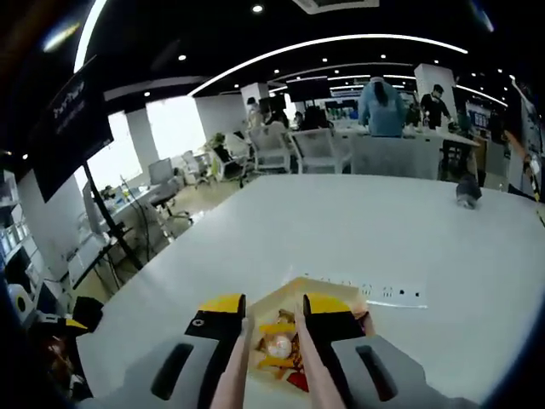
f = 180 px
Which of these two is further from the camera: the surface at (226, 189), the surface at (384, 108)?
The surface at (226, 189), by depth.
The surface at (295, 100) from the surface at (373, 237), distance? Use m.
My estimate is 2.49m.
Taking 7m as the threshold, is the surface at (142, 135) beyond it from the camera?
No
Depth of the surface at (295, 100) from the viewer? Use m.
Roughly 2.25m.
Which is further into the scene, the surface at (157, 139) or the surface at (373, 237)?
Farther: the surface at (157, 139)
